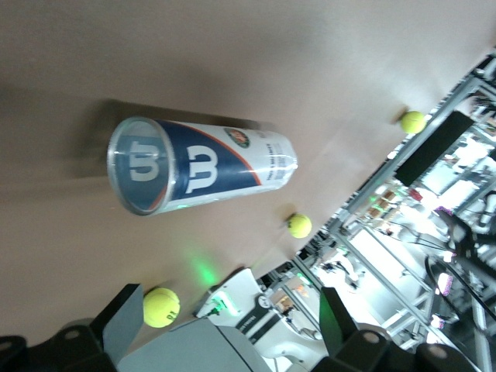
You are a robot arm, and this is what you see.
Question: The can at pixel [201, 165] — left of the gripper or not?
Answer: yes

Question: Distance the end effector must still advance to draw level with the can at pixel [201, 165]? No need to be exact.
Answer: 3 inches

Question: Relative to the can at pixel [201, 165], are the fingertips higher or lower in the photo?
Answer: lower

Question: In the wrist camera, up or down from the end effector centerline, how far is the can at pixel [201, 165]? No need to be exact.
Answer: 3 inches up

